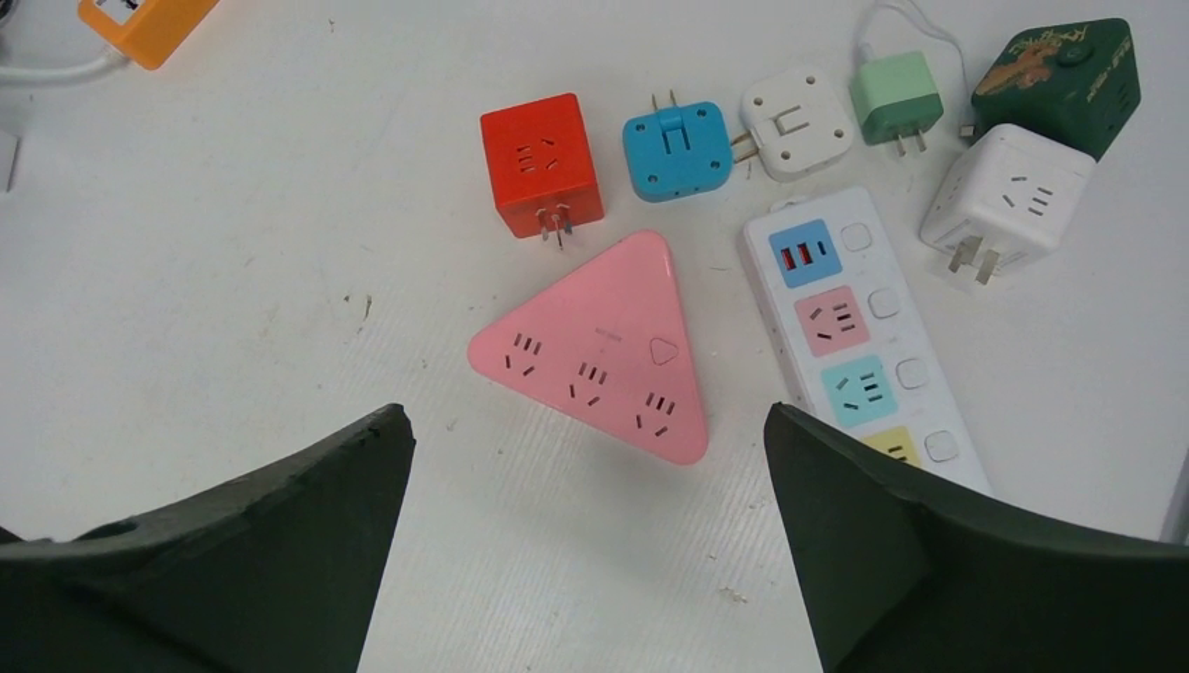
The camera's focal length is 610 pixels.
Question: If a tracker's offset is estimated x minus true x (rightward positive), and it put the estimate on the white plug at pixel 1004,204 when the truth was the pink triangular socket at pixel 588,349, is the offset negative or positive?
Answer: positive

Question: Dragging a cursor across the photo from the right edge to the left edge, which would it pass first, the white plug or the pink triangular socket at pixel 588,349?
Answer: the white plug

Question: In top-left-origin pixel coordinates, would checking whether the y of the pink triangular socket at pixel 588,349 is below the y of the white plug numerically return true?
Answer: no

